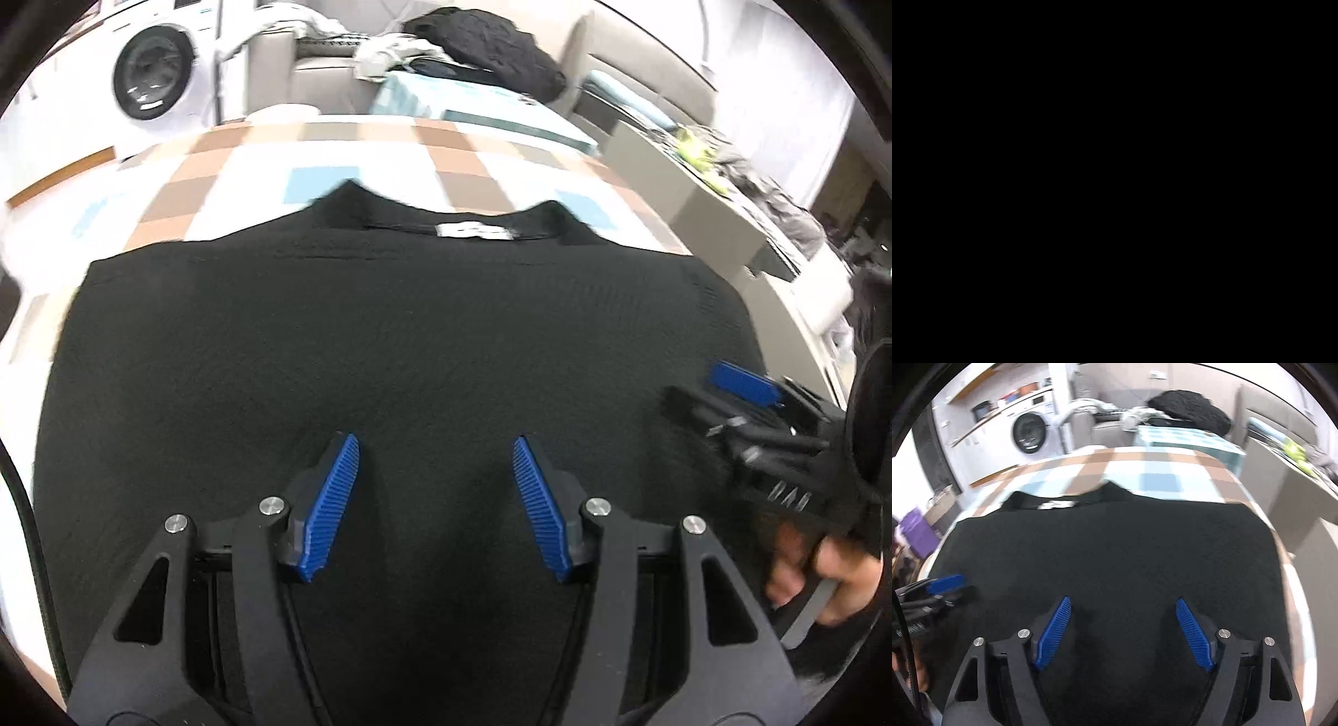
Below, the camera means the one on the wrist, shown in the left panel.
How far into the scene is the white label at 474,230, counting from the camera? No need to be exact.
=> Somewhere near 250 mm.
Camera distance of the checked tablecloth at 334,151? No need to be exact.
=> Its depth is about 302 mm.
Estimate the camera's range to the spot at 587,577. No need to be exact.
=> I'd estimate 58 mm.
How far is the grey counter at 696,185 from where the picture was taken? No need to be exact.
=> Depth: 532 mm.
